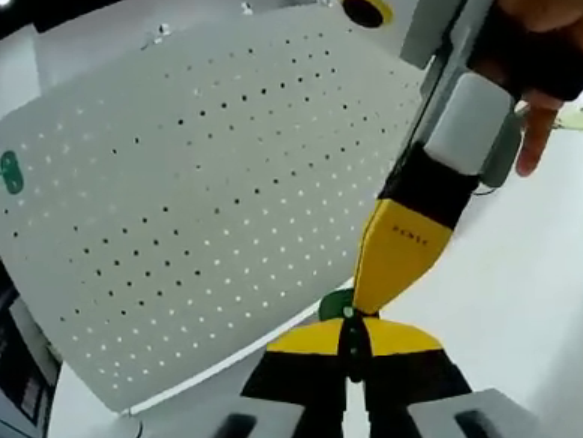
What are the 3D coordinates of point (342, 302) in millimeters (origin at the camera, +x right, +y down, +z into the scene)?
(21, 36, 131)

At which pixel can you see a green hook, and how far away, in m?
[336,305], 0.130 m

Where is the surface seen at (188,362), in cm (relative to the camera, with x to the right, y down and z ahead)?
(-13.2, 17.8, 35.0)

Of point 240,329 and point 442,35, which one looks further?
point 240,329

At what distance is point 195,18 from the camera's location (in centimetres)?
238.9

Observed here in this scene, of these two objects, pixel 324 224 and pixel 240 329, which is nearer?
pixel 240 329

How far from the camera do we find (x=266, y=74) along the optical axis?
341 millimetres

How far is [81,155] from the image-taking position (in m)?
0.271

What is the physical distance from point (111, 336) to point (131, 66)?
0.965ft

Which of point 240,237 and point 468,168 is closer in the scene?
point 468,168

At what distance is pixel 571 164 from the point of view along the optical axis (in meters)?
0.415

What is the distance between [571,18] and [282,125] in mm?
314

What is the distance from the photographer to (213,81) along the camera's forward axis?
12.52 inches

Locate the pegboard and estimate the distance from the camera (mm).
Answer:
(189,179), 326 mm

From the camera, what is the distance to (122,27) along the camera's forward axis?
2127 mm

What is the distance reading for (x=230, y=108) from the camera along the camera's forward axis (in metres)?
0.331

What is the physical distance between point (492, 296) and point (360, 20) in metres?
0.306

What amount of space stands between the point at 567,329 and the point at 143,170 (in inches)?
17.31

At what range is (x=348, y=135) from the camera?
1.315 feet
